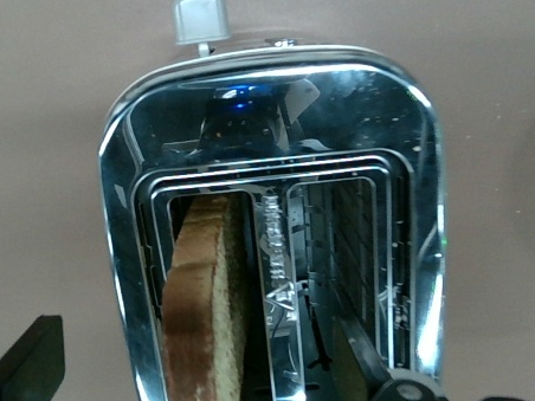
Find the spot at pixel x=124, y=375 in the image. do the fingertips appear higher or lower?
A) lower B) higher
B) higher
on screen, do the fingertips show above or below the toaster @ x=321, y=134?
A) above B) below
B) below
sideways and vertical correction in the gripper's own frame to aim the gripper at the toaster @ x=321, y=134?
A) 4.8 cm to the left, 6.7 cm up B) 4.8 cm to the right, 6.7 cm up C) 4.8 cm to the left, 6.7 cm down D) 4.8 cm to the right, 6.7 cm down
B) 4.8 cm to the right, 6.7 cm up
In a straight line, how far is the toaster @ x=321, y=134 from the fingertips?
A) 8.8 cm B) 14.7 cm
A) 8.8 cm
